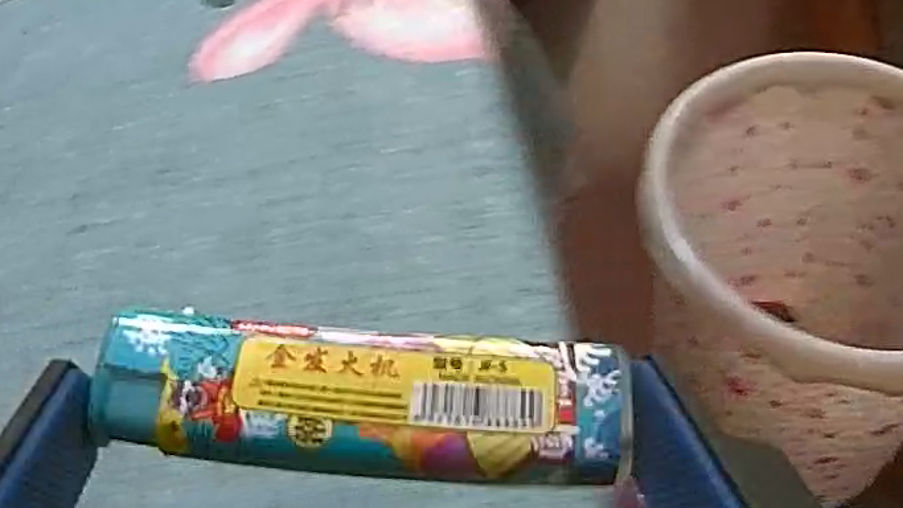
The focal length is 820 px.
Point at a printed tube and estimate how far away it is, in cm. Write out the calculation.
Pixel: (366, 413)
Edges: (355, 477), (366, 333)
Apparent size = sqrt((366 - 355)^2 + (477 - 333)^2) = 144 px
Real size: about 2.0 cm
Distance = focal length * real size / apparent size = 820 * 2.0 / 144 = 11.4 cm
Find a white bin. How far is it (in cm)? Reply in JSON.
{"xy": [836, 252], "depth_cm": 48.9}
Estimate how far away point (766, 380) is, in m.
0.325
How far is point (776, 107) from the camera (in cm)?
44.1
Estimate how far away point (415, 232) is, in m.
0.272
